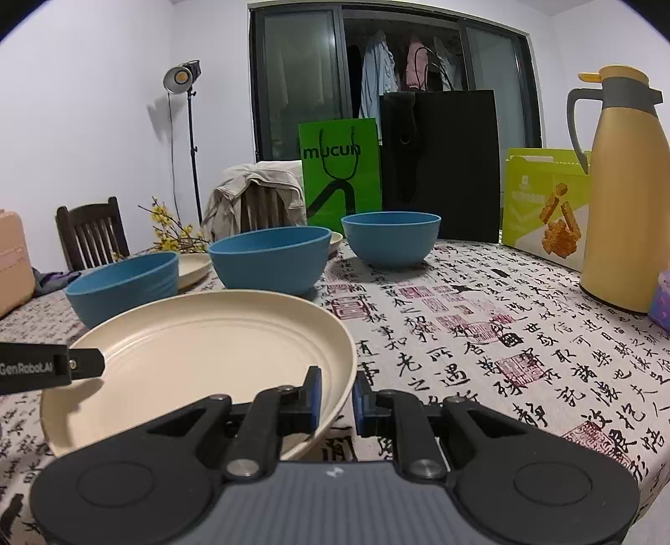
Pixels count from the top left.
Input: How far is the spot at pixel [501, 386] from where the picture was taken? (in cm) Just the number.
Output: 19.1
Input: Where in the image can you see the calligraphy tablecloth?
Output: [503, 336]
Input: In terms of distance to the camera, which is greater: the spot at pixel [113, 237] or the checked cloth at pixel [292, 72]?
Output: Not in the image
